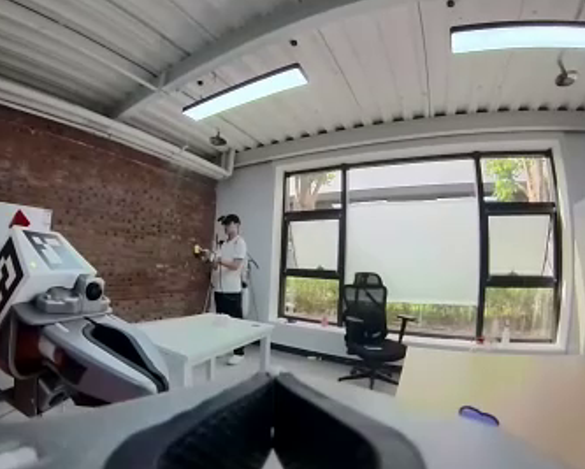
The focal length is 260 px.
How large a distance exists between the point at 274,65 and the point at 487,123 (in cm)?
243.1

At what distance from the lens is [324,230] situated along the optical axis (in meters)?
3.83

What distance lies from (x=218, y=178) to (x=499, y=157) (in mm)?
4041

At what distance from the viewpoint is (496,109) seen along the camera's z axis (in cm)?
248.3

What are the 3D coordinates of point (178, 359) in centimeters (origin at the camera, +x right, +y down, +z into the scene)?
(-54.9, 60.7, 113.6)

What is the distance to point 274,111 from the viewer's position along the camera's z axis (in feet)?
9.81

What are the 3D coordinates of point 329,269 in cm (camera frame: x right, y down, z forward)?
(52.9, 50.1, 373.2)

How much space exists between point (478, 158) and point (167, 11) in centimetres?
359.5

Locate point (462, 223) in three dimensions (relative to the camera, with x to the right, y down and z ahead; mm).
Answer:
(2101, -136, 2972)

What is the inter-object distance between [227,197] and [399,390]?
392.1 cm

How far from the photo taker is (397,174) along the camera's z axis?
11.210 ft

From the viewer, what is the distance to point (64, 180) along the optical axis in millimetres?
2225

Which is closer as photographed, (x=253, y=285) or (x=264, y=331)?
(x=264, y=331)

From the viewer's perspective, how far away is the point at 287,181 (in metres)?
4.17

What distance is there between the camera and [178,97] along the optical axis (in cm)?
258.4

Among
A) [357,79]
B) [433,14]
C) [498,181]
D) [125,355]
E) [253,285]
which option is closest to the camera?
[125,355]

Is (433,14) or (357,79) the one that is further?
(357,79)

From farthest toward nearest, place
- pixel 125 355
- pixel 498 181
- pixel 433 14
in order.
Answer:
1. pixel 498 181
2. pixel 433 14
3. pixel 125 355

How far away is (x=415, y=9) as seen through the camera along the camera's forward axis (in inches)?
57.73

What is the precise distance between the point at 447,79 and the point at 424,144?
0.90 metres

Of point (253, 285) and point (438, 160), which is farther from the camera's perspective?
point (253, 285)

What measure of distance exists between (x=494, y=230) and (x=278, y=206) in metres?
2.94

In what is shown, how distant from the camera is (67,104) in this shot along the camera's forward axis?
1.94 meters
